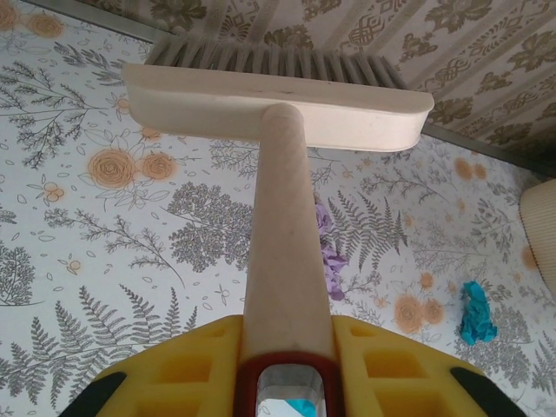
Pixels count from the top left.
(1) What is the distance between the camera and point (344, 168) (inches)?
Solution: It's 17.1 in away.
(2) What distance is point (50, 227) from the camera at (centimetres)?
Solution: 28.3 cm, roughly.
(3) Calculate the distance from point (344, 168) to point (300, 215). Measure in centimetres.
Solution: Around 34.5 cm.
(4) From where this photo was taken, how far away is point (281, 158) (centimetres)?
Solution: It's 12.1 cm away.
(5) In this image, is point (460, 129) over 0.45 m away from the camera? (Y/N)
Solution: Y
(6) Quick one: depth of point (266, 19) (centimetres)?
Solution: That's 38.9 cm.
